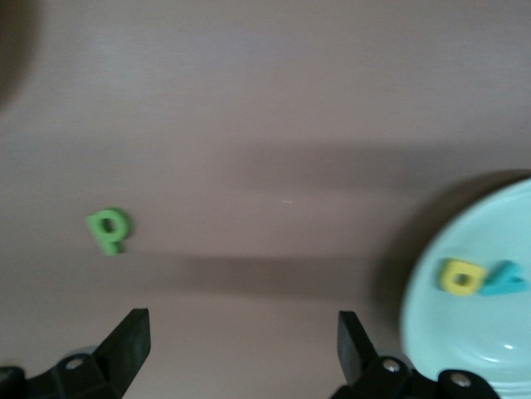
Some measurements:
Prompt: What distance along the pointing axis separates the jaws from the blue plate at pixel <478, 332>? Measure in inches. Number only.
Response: 3

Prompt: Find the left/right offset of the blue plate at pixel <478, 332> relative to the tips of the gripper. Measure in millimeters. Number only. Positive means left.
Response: -172

